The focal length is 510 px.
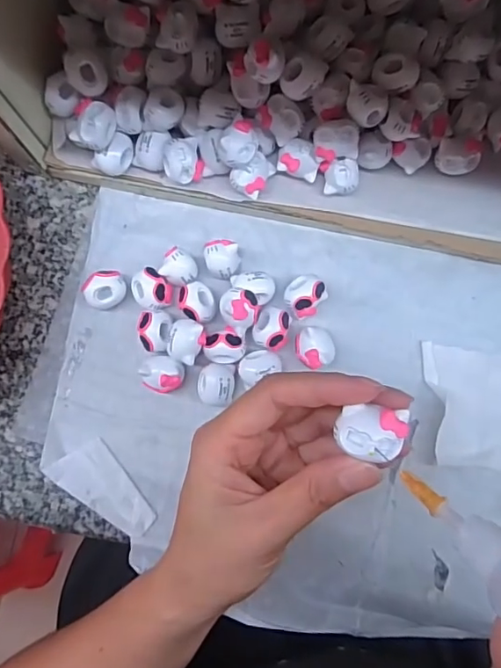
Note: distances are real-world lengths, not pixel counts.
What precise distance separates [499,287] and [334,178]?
12.5cm

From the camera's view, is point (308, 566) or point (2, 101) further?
point (308, 566)

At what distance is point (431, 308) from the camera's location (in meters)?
0.32

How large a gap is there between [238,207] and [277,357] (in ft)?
0.32

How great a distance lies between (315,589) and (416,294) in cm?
18.7

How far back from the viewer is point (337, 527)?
0.990ft

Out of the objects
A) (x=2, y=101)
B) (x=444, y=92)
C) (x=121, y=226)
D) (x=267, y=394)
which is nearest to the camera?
(x=267, y=394)

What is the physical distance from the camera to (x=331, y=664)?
0.25m

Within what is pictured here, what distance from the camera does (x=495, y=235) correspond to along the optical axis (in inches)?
12.35

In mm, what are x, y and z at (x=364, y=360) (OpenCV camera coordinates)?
(70, 17, 314)

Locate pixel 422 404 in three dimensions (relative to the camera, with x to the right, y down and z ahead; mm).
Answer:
(105, 43, 309)

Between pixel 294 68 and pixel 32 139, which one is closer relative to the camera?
pixel 294 68

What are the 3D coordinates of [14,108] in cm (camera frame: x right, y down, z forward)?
(-12.8, -12.2, 27.6)

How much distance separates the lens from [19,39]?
26.1cm

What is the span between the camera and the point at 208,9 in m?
0.28

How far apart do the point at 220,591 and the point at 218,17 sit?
29.1 cm

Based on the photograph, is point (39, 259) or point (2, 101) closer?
point (2, 101)

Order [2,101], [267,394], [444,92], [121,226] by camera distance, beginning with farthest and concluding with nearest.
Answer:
[121,226] → [444,92] → [2,101] → [267,394]

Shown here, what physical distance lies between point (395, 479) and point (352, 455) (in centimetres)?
13.2

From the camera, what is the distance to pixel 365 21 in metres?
0.29

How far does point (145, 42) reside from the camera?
0.938ft

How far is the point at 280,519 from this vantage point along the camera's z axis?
19.2 cm

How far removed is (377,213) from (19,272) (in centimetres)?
23.1
